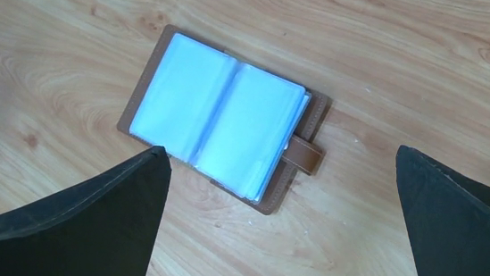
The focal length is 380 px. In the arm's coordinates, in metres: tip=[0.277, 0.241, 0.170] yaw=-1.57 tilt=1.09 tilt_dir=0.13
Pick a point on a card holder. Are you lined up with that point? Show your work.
Card holder: at (300, 158)
Going straight down, the gripper lands at: (325, 172)
Offset right in the picture ≈ -0.017 m
Offset up in the picture ≈ 0.010 m
Picture right, in the arm's axes = (cos(yaw), sin(yaw)) = (cos(-1.57), sin(-1.57)) = (0.001, -1.000)
Picture up, in the arm's axes = (-sin(yaw), cos(yaw)) = (1.000, 0.001)
Move = offset right × picture right + offset up × picture up = -0.017 × (0.001, -1.000) + 0.010 × (1.000, 0.001) = (0.010, 0.017) m
New position = tip + move = (0.277, 0.241) + (0.010, 0.017) = (0.287, 0.258) m
Distance to move = √(0.010² + 0.017²) = 0.01972 m
Lined up (within 0.02 m)? 0.01972 < 0.02, so yes
